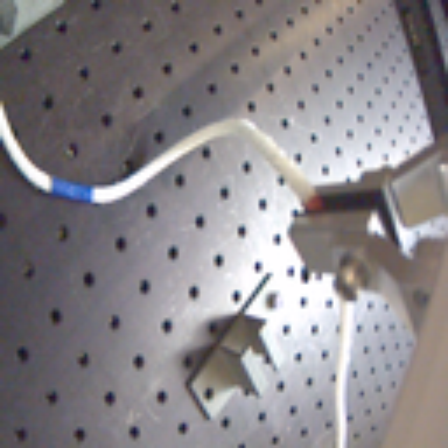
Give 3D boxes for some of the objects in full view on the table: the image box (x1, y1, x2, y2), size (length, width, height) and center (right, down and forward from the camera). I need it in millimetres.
1. gray metal bracket: [189, 276, 284, 420], [82, 45, 28], [20, 71, 245] mm

